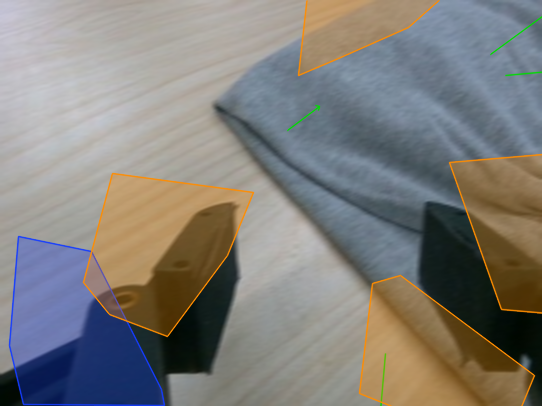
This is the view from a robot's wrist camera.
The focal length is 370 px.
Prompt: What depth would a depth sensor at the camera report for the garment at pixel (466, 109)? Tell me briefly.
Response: Depth: 6 inches.

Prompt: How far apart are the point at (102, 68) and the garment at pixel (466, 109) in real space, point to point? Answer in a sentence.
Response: They're about 7 inches apart.

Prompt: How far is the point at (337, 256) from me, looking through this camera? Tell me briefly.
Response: Close to 6 inches.

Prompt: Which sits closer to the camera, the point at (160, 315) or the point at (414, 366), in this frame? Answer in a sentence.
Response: The nearer one is the point at (160, 315).

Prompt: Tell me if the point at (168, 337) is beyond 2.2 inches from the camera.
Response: Yes

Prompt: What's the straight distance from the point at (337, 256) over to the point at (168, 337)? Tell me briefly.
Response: approx 3 inches

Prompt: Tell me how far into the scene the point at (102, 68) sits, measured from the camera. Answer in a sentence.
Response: It's 8 inches away.

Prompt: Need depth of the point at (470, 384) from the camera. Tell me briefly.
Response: Depth: 5 inches.

